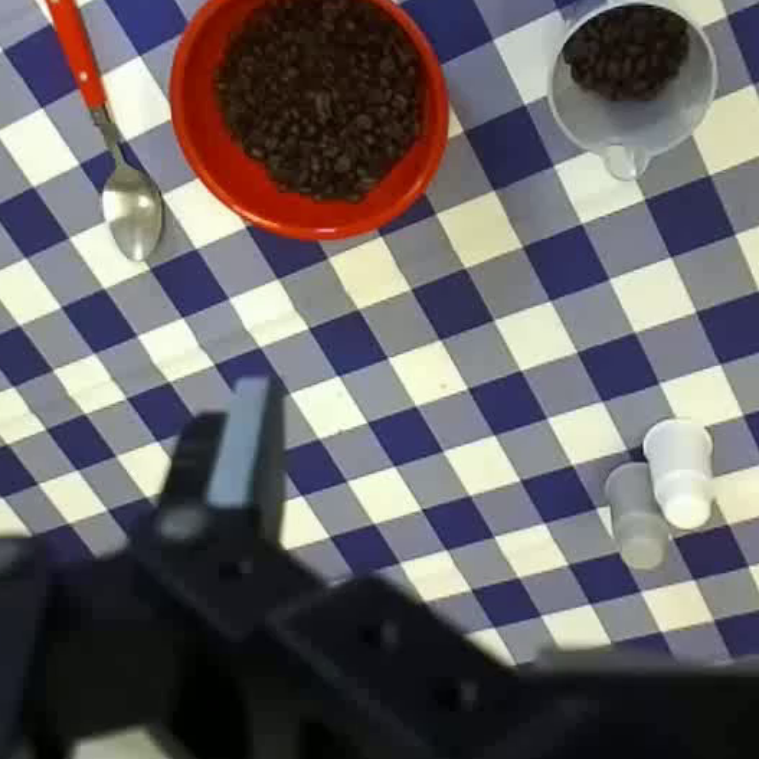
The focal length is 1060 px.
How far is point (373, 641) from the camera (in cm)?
9.0
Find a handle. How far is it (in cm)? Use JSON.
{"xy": [64, 13], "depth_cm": 64.6}
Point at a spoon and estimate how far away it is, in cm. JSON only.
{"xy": [128, 198], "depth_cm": 70.3}
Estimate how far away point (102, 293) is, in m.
0.752
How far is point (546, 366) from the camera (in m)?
0.714
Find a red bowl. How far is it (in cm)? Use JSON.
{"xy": [307, 219], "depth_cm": 63.8}
